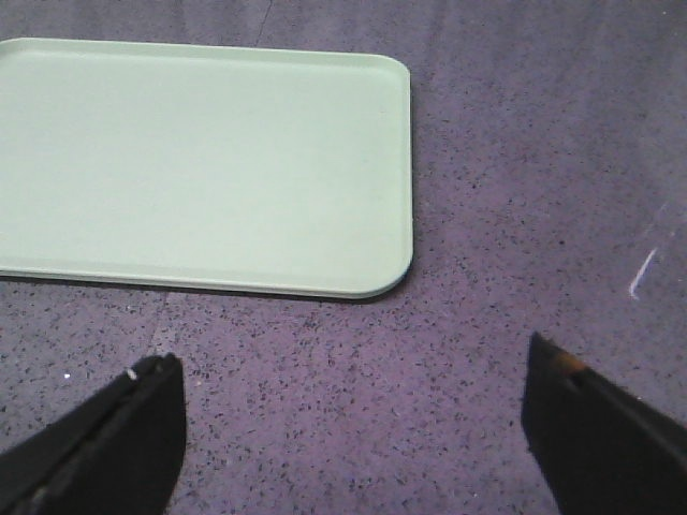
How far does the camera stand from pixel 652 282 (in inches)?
12.28

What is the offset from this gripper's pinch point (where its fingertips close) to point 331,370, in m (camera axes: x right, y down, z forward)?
(-0.008, 0.033, 0.155)

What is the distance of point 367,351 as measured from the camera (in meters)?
0.279

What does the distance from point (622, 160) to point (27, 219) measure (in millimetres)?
410

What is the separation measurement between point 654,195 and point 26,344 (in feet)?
1.304

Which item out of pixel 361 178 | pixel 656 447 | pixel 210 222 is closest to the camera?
pixel 656 447

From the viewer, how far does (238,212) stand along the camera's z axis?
0.347 meters

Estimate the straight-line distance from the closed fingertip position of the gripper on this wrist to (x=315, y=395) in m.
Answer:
0.152

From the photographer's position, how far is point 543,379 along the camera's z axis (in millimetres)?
105

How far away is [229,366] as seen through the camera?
0.273 m

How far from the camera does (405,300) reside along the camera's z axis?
0.302 metres

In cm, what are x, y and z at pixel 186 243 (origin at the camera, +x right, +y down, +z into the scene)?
(-9.5, -0.1, 32.8)

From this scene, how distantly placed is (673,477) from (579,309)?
24.9cm

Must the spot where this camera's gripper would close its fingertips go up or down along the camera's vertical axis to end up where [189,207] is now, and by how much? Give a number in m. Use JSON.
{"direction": "up", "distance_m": 0.057}

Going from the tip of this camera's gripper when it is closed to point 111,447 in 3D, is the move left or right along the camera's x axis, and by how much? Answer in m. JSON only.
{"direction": "left", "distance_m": 0.040}

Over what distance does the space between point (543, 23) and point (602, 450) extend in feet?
1.804

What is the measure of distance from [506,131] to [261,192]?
0.650ft

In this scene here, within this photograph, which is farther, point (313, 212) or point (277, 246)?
point (313, 212)

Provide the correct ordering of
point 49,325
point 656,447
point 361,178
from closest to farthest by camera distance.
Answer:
point 656,447 < point 49,325 < point 361,178

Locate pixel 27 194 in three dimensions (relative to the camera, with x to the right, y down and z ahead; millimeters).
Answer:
(-208, -34, 356)

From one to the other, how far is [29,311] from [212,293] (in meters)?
0.099

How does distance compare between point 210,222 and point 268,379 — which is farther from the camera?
point 210,222

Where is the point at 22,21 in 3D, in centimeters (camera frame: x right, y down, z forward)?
(-31.5, -22.1, 52.8)

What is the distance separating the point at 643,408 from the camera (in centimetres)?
8.6

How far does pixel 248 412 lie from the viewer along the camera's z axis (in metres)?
0.256

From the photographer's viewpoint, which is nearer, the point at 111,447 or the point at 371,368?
the point at 111,447

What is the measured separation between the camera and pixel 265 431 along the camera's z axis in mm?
250
